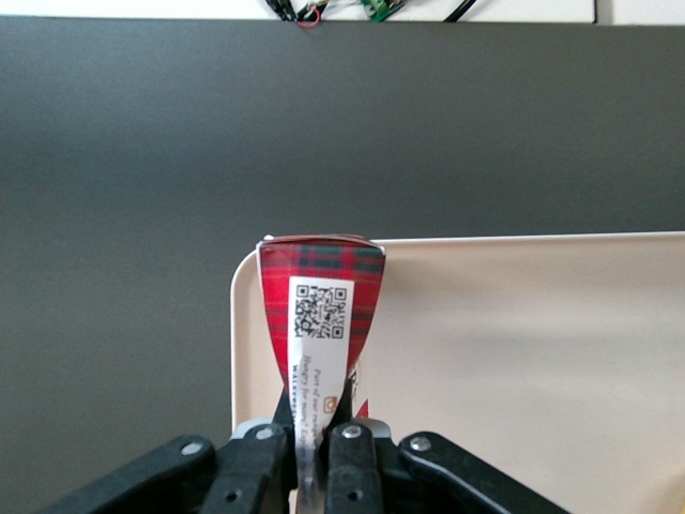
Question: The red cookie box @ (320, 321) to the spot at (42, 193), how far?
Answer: 29.0 cm

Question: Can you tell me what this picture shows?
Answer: Black gripper fingers are holding a red package with a white printed strip over the edge of a cream tray on a dark grey surface, with some wires and a bit of green circuit board at the top.

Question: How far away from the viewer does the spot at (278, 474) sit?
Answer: 10.0 cm

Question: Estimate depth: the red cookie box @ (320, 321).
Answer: 11.7 cm

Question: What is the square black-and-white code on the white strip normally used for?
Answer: Scanning with a phone to open a link

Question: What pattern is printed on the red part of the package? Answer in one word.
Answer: Tartan

